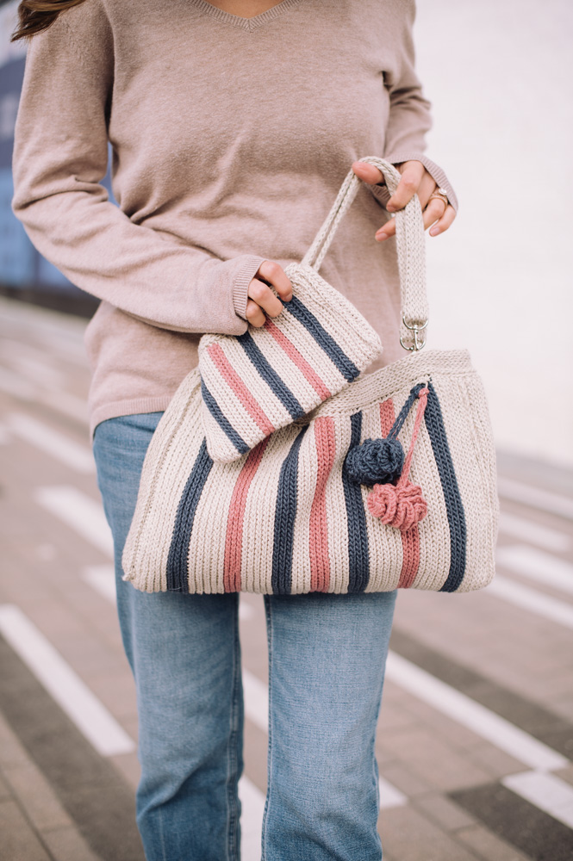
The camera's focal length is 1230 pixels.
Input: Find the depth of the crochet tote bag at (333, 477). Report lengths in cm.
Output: The crochet tote bag at (333, 477) sits about 133.7 cm away.
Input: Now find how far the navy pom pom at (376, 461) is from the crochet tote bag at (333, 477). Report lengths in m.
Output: 0.067 m or so.
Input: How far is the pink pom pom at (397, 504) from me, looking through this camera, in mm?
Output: Looks like 1285 mm.
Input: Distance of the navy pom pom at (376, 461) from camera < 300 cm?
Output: yes
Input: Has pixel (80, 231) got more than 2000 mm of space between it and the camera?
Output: no
